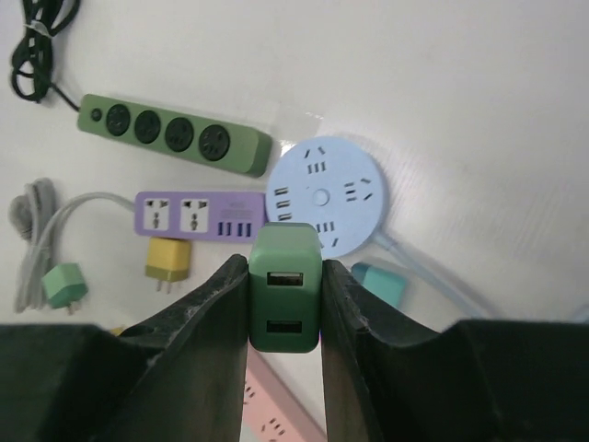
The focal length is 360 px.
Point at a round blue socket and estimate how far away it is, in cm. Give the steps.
Pixel: (326, 184)
Opposite edges: (281, 159), (378, 227)
Size in the image = √((378 − 281)² + (227 − 159)²) = 118 px
Physical size ≈ 10.7 cm
Depth = focal length × physical size / size in the image = 360 × 10.7 / 118 = 32.6 cm
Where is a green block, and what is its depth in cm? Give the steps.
Pixel: (222, 145)
Opposite edges: (169, 154), (179, 112)
Size in the image = √((179 − 169)² + (154 − 112)²) = 43 px
Physical size ≈ 4.4 cm
Depth = focal length × physical size / size in the image = 360 × 4.4 / 43 = 36.8 cm
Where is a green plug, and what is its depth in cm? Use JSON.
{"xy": [285, 258], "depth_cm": 12.3}
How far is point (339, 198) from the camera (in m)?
0.314
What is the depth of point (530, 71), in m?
0.288
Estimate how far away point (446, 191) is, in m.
0.309
